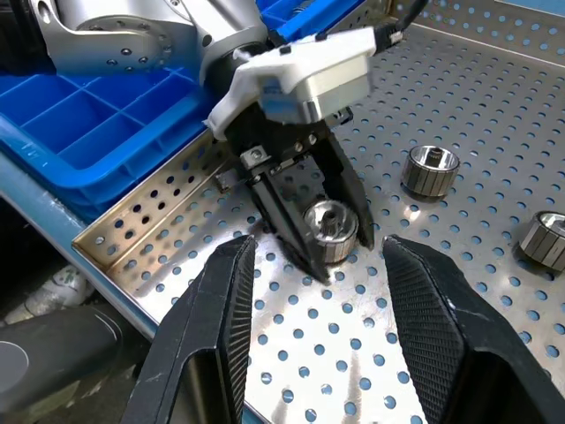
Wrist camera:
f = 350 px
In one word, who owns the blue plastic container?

Unknown

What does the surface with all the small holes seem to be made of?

It seems to be made of metal.

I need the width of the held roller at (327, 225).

About 2.9 cm.

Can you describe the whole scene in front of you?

Another robot arm with a white and black gripper is reaching down to a short metal cylinder on a perforated tray, where two similar cylinders also sit. A blue container with compartments is at the upper left, and the two black fingers of my own gripper are in the foreground.

